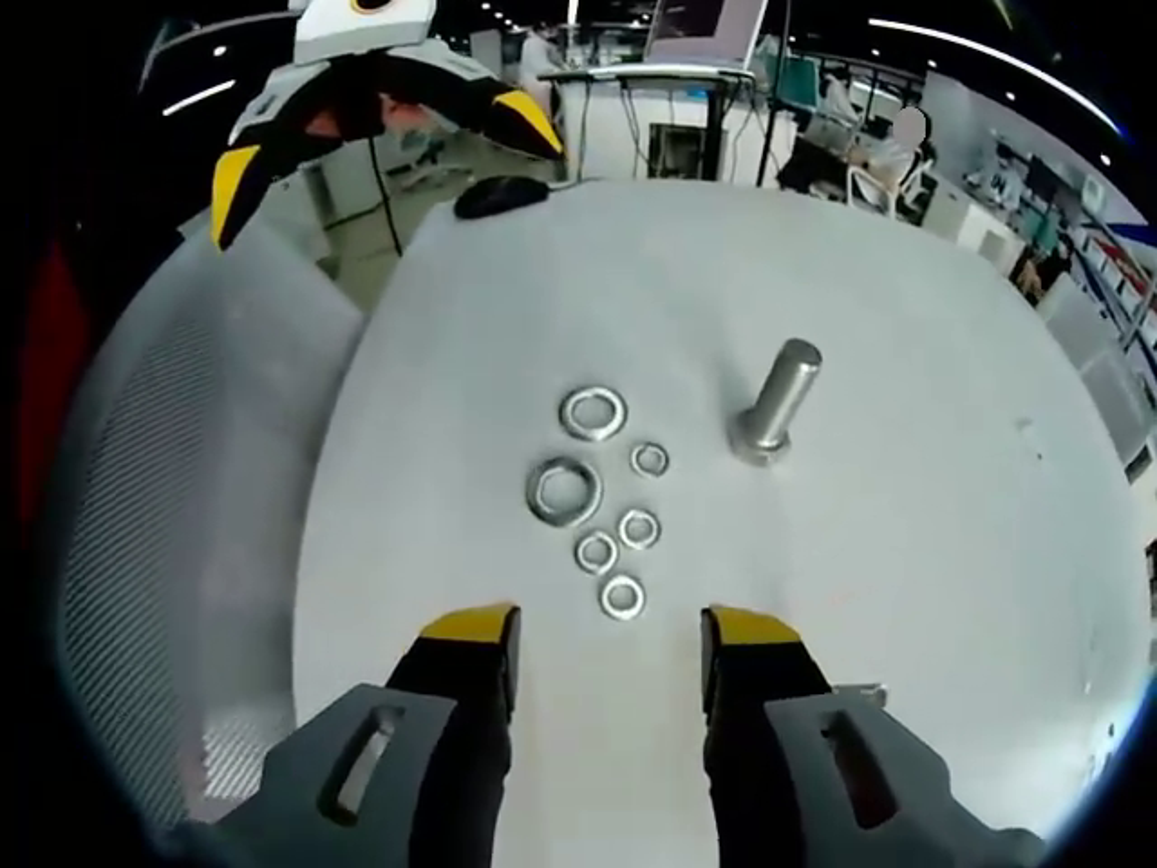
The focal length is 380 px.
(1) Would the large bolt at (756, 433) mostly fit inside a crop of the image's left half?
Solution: No.
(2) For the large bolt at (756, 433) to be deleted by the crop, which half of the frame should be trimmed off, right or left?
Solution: Right.
